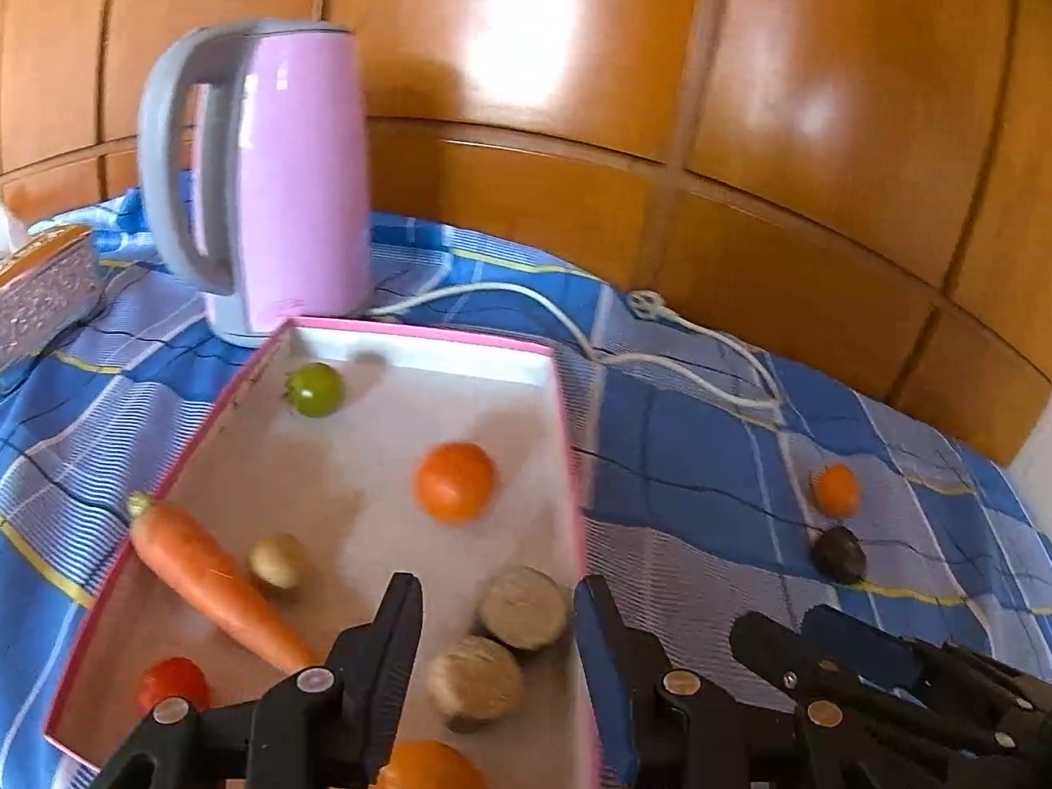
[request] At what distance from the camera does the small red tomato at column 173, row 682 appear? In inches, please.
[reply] About 5.0 in.
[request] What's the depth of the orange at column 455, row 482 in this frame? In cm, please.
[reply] It's roughly 21.3 cm from the lens.
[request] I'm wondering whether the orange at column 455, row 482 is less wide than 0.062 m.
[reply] Yes.
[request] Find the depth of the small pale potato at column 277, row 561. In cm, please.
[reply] 17.4 cm from the camera.
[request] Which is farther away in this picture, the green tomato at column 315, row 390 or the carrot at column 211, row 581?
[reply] The green tomato is further.
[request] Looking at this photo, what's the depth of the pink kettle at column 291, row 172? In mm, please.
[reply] I'd say 256 mm.
